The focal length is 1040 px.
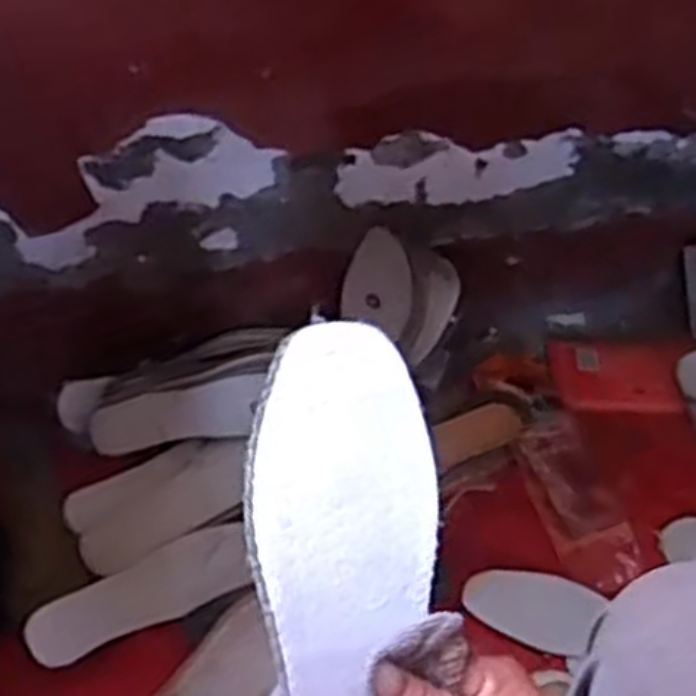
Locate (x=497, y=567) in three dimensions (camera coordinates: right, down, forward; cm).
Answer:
(13.7, 20.0, 92.8)

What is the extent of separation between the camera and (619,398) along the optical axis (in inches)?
41.47

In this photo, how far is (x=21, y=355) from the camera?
956 mm

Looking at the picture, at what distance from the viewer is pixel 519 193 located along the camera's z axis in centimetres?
97.2

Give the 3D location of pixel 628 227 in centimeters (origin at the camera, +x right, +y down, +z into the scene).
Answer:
(29.3, -12.5, 107.2)

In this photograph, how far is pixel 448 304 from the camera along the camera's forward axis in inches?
39.65

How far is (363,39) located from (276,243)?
207 mm

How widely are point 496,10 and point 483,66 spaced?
49mm

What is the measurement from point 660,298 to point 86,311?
2.010 ft

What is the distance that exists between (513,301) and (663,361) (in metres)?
0.177

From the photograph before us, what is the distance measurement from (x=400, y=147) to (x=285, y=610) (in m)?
0.593

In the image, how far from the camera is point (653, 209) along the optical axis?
106.1cm

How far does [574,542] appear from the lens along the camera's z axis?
3.107 ft

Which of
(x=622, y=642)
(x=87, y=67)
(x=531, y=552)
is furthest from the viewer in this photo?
(x=531, y=552)

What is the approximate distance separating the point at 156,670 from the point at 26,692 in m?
0.106

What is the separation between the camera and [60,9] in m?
0.722

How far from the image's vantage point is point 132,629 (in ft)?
2.864

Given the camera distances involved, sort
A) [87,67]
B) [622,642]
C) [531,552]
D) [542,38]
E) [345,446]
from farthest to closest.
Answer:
[531,552]
[542,38]
[87,67]
[622,642]
[345,446]

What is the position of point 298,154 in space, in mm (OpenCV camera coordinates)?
(-39, -157, 870)

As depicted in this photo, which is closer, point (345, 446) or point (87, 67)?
point (345, 446)

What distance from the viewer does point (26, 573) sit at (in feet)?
3.162

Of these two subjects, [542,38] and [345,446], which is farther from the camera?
[542,38]

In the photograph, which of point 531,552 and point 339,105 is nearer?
point 339,105
